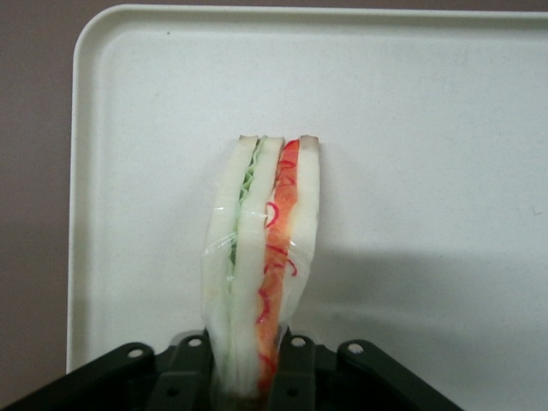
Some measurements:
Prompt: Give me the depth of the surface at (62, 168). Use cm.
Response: 21.6 centimetres.

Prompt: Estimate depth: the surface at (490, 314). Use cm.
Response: 19.6 centimetres.

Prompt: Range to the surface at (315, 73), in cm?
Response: Close to 19.7 centimetres.

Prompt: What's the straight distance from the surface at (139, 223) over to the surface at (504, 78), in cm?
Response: Approximately 23.5 centimetres.

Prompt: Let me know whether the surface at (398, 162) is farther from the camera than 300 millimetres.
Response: No

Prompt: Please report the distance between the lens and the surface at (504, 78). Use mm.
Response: Estimated at 190 millimetres.

